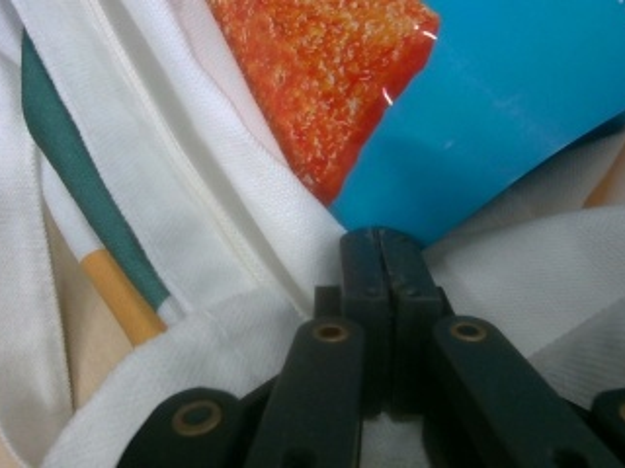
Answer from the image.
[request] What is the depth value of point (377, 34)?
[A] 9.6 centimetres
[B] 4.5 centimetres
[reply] A
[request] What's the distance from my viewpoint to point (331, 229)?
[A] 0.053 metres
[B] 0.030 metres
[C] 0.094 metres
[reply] C
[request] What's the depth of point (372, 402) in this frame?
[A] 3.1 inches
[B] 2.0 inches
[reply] A
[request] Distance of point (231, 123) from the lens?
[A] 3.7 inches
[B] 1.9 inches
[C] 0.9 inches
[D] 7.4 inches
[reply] A
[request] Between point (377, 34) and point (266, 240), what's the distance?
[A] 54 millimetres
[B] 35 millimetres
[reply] A
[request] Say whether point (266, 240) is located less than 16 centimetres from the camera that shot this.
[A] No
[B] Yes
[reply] B
